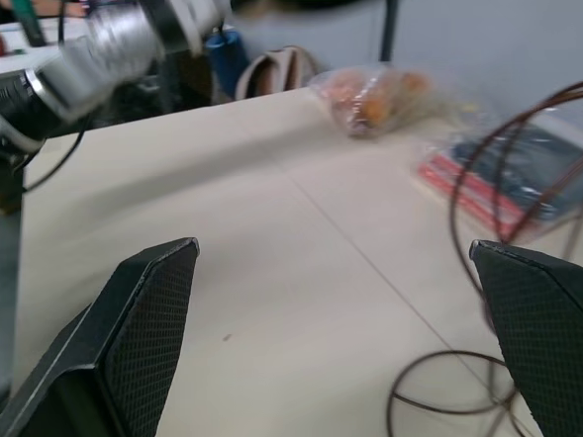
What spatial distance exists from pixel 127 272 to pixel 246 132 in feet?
2.09

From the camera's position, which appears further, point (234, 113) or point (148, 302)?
point (234, 113)

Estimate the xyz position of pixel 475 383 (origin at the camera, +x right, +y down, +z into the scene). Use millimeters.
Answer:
(156, 140, 333)

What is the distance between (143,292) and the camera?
68 millimetres

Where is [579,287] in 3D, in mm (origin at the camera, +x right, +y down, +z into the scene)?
(52, 12, 71)

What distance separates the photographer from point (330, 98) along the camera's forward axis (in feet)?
2.23

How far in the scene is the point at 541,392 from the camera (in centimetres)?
7.7

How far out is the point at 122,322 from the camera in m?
0.06

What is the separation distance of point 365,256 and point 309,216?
0.323ft

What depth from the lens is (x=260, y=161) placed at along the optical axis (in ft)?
2.02

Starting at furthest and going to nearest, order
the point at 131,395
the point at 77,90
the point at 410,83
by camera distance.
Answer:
the point at 410,83, the point at 77,90, the point at 131,395

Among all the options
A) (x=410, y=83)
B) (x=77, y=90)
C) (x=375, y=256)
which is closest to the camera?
(x=77, y=90)

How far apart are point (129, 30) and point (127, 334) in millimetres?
337

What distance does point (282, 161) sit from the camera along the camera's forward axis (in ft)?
2.03

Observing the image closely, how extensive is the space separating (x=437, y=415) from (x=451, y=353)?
0.203 feet

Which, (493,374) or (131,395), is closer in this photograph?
(131,395)

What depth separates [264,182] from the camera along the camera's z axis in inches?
22.56

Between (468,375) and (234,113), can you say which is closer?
(468,375)

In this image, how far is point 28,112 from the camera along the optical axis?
32.2 cm

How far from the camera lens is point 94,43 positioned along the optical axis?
12.83 inches

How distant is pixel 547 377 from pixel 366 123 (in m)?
0.60

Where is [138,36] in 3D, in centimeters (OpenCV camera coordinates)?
(-13.1, -15.6, 32.8)

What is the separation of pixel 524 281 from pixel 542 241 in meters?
0.44
